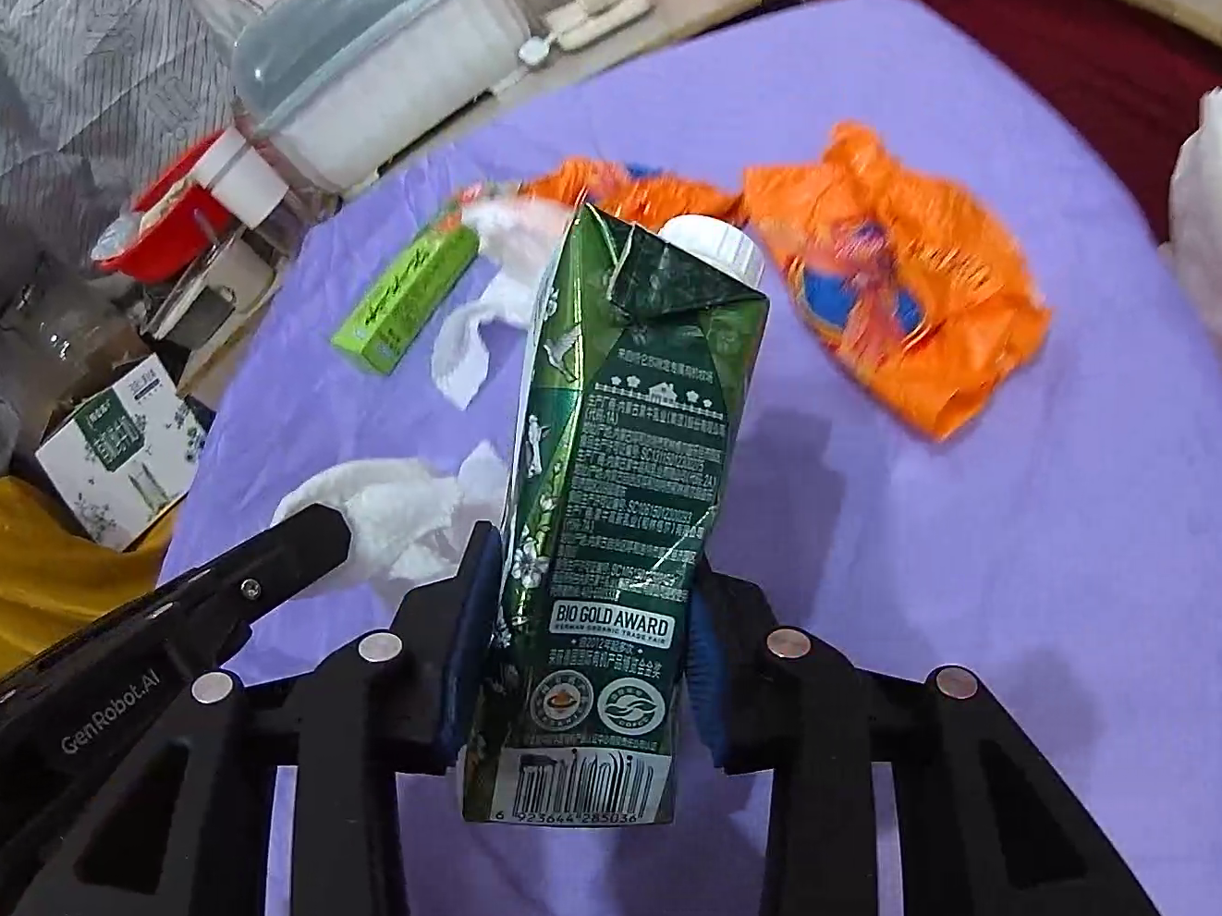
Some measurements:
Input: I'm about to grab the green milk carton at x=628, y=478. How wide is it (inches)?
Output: 1.4 inches or so.
